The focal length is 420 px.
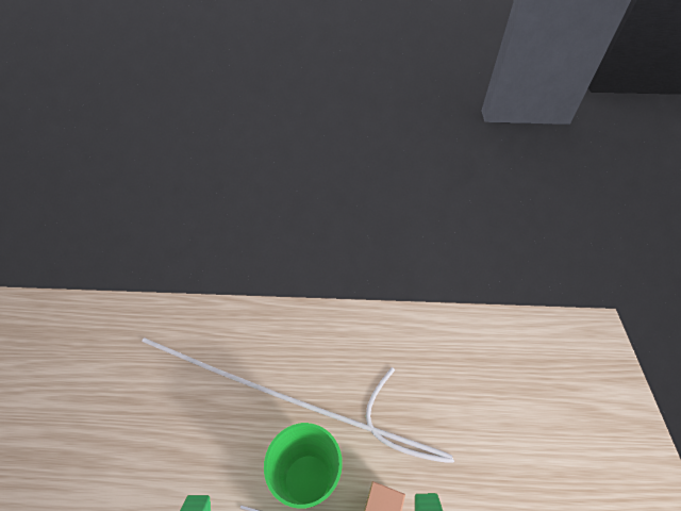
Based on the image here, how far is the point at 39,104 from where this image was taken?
2.246 metres

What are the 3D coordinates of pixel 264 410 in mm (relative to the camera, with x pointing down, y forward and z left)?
(192, 520, 94)

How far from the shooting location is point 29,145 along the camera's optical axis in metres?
2.025

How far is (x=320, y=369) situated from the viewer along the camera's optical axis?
55.3 centimetres

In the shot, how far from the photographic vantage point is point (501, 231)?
1681 millimetres

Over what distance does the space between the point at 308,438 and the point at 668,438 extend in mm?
430

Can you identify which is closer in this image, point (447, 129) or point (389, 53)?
point (447, 129)

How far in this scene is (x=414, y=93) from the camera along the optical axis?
2.327 meters

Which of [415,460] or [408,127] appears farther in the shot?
[408,127]

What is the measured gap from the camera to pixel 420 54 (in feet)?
8.546

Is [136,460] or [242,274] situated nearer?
[136,460]

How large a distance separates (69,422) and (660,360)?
5.208 feet

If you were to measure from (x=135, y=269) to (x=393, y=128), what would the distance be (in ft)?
4.470

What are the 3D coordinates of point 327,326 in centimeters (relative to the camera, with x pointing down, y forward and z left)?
(10.0, 59.4, 1.9)

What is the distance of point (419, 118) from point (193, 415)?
1.979 m

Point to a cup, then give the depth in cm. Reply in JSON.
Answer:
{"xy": [302, 465], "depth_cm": 47.7}

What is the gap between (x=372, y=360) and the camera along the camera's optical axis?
0.562m

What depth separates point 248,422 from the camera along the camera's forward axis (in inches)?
20.12
